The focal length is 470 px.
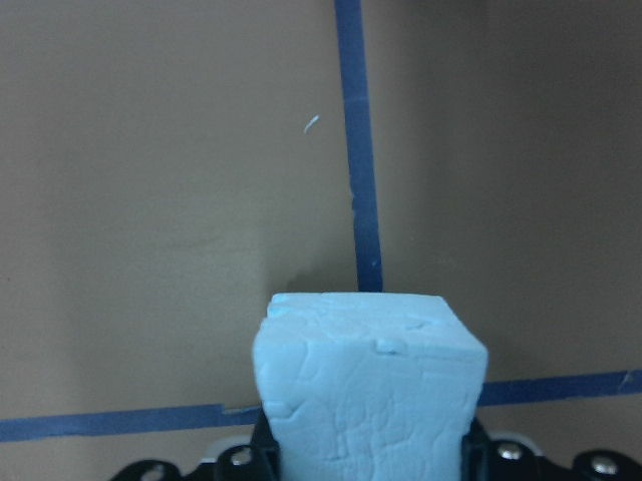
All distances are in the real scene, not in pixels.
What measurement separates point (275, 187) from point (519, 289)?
106 mm

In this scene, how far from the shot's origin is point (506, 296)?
189 millimetres

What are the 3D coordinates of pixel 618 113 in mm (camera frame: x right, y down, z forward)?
(111, -48, 180)

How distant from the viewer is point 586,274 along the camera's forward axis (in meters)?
0.188

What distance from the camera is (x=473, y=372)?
0.121m

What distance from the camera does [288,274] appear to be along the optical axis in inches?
7.46

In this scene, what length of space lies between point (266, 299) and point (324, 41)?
103mm

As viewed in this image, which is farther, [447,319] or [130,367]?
[130,367]

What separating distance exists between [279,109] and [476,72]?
7.6 centimetres

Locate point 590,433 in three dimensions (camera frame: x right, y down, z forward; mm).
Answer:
(110, 82, 198)

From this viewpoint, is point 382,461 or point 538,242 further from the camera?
point 538,242

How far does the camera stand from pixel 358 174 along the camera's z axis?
0.602 feet

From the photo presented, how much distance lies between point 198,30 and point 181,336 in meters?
0.120

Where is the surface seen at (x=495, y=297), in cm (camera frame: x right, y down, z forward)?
(6.7, 2.3, 19.0)

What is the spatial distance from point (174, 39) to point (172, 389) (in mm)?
140

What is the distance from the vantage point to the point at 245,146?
0.182m

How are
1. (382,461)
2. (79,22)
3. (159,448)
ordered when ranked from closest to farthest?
(382,461)
(79,22)
(159,448)

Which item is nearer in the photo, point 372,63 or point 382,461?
point 382,461

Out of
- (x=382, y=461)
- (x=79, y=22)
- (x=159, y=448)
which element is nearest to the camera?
(x=382, y=461)

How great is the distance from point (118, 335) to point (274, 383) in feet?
0.340

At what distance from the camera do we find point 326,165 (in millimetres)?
183

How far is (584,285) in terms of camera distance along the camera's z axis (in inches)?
7.43

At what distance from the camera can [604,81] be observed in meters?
0.178
